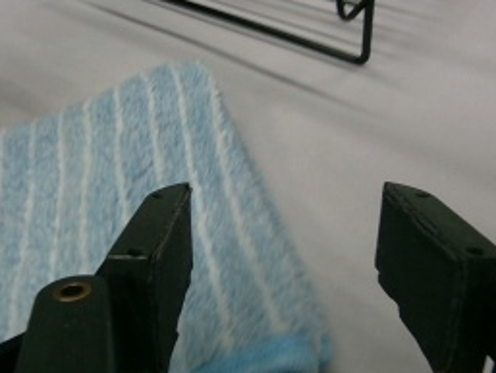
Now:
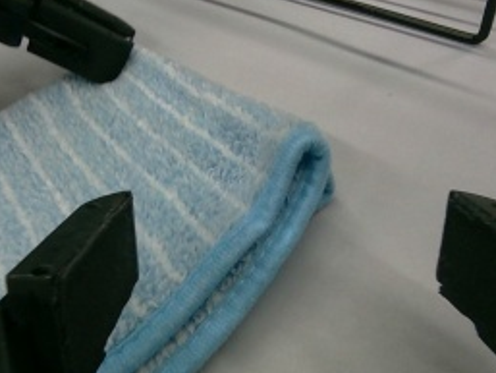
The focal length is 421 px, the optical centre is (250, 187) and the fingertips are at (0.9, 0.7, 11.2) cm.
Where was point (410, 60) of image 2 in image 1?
[306, 79]
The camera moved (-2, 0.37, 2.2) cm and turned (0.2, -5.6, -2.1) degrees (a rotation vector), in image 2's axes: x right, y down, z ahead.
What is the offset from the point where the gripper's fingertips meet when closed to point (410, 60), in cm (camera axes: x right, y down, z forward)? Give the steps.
In image 1: (306, 79)
Lens distortion: small
With the camera's turn undone = (306, 79) rotated by (-0.2, 5.6, 2.1) degrees = (352, 82)
Shift in x = 352 - 410 = -58 px
Pixels from centre = 352 - 250 = 102 px
Depth = (focal length * move right - pixels from centre * move ahead) / shift = (421 * (-2) - 102 * 2.2) / (-58) = (-842 - 224.4) / (-58) = -1066.4 / (-58) = 18.4 cm
Right of the camera = (x - centre x) * depth / focal length = (410 - 250) * 18.4 / 421 = 7.0 cm
Down from the camera = (y - centre y) * depth / focal length = (60 - 187) * 18.4 / 421 = -5.6 cm
Offset = (right, down, depth) - fingertips = (7.0, -5.6, 18.4) - (0.9, 0.7, 11.2) = (6.1, -6.3, 7.2) cm
Between the fingers? no
